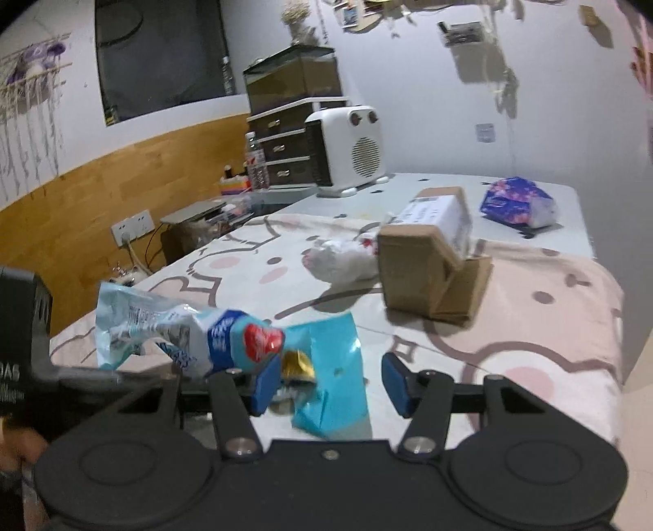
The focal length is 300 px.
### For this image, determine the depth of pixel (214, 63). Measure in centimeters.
109.6 centimeters

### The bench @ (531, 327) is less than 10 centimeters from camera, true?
no

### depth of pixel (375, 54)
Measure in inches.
31.0 inches

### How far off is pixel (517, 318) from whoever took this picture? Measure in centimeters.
24.7 centimeters

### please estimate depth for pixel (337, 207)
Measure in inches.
26.7 inches

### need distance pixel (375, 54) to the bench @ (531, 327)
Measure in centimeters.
96.9 centimeters

